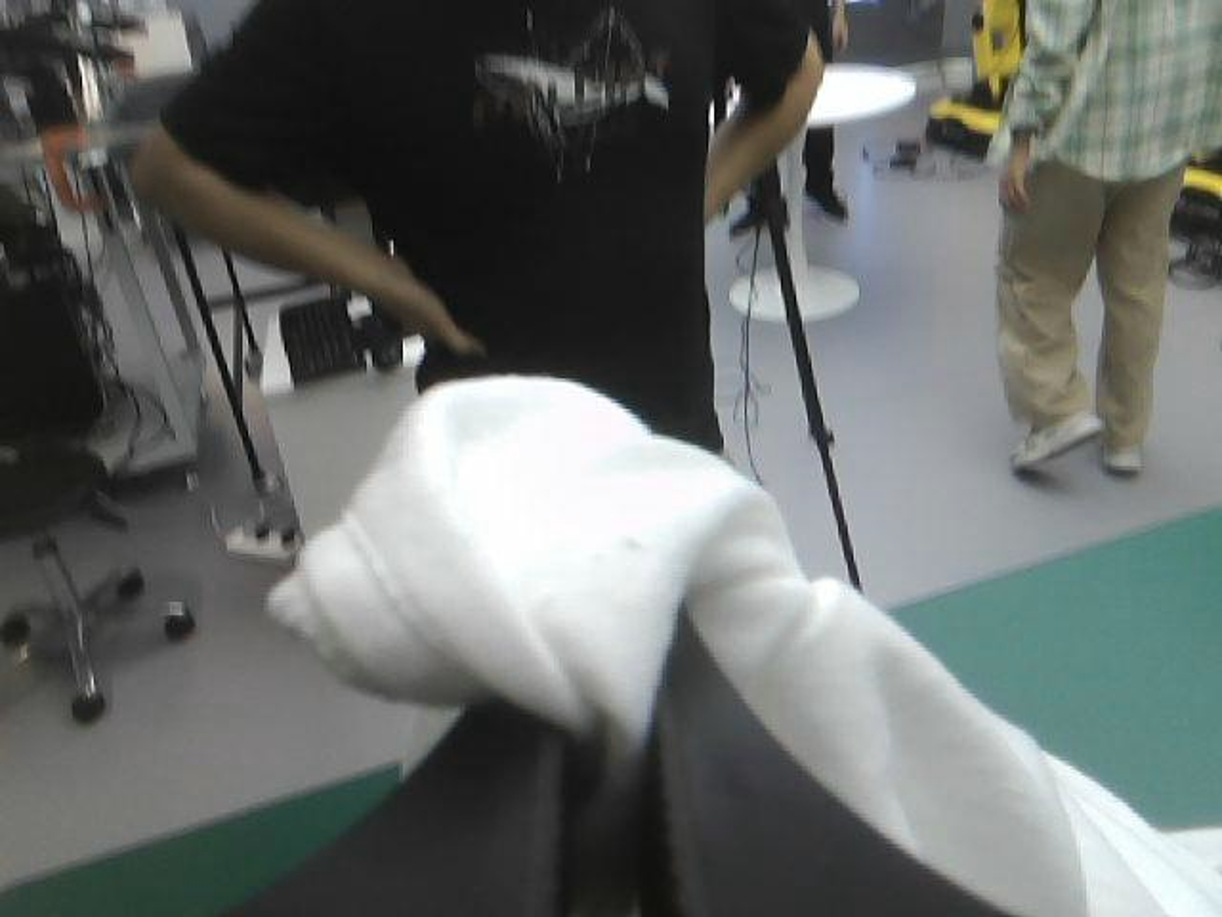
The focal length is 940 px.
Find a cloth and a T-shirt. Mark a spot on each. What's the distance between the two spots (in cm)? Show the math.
Cloth: pixel (524, 543), depth ≈ 9.6 cm
T-shirt: pixel (520, 142), depth ≈ 89.2 cm
Offset across the image ≈ 27.7 cm
Depth offset = 89.2 − 9.6 = 79.6 cm
Total distance = √(offset across the image² + depth offset²) = √(27.7² + 79.6²) = 84.3 cm
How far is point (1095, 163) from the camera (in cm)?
183.9
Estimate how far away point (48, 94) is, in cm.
230.8
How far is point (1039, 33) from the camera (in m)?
1.750
